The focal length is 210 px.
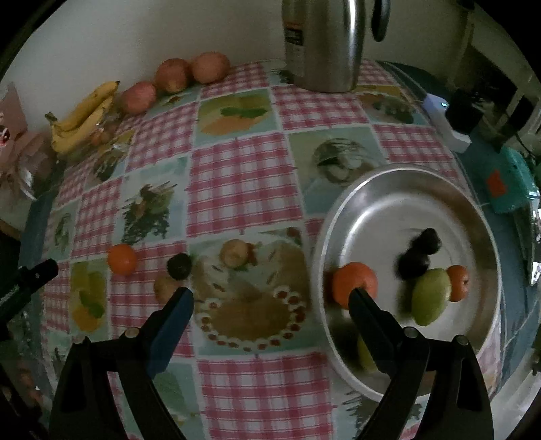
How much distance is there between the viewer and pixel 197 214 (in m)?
0.221

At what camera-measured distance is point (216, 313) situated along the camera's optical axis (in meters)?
0.184

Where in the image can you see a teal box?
[511,186]

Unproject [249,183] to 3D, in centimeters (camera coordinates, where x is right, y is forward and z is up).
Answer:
(-2.2, 22.5, 5.4)

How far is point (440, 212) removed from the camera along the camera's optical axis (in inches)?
7.22

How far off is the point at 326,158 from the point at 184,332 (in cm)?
24.7

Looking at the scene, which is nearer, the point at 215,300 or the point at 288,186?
the point at 215,300

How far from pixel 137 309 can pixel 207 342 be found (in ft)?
0.311

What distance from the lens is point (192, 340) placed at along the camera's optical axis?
0.177 meters

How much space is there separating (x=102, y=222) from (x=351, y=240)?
337 mm

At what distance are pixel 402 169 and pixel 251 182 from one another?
6.52 inches

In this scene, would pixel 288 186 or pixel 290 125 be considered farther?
pixel 290 125

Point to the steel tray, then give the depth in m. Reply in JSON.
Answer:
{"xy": [382, 179], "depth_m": 0.179}

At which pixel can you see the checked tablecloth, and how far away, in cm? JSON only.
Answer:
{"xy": [243, 176], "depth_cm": 23.0}

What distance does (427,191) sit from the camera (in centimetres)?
18.3

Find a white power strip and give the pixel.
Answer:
(443, 122)

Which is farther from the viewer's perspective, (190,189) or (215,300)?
(190,189)

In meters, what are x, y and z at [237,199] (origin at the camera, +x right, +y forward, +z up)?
(-0.034, 0.221, 0.035)

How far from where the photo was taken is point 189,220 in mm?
220

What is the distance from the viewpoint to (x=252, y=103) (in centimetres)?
27.5

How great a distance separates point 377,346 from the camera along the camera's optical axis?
7.1 centimetres
